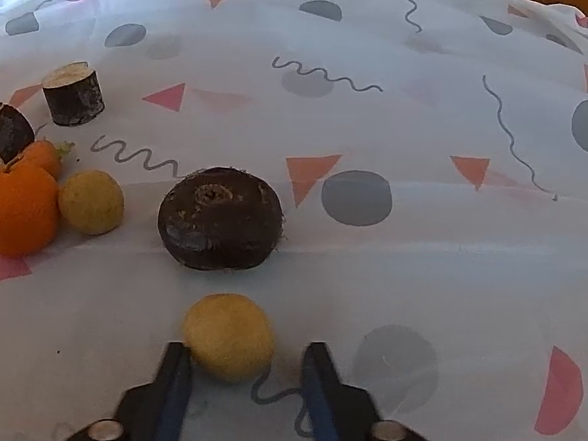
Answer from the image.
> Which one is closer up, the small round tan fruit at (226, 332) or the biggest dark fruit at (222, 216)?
the small round tan fruit
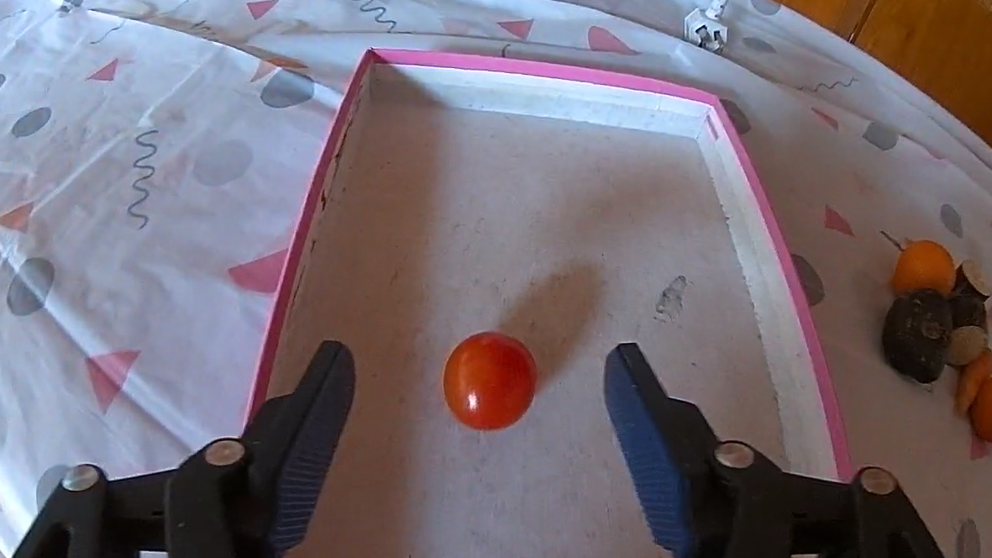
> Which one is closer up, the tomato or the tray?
the tomato
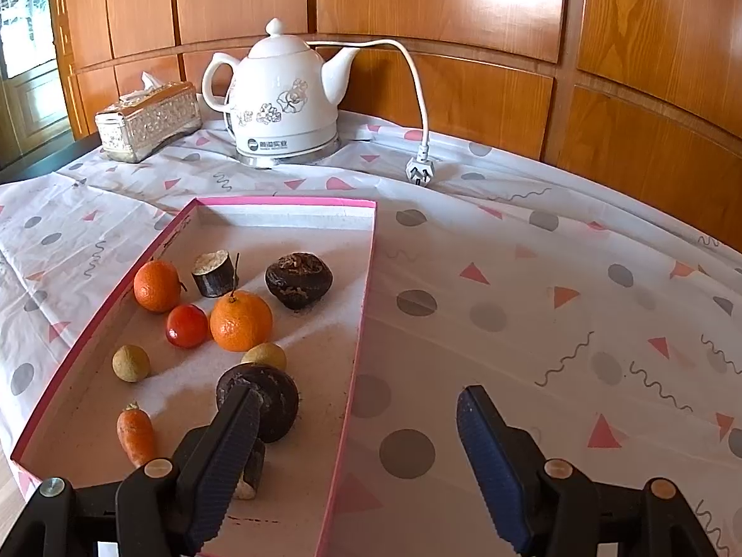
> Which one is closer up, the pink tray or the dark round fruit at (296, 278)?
the pink tray
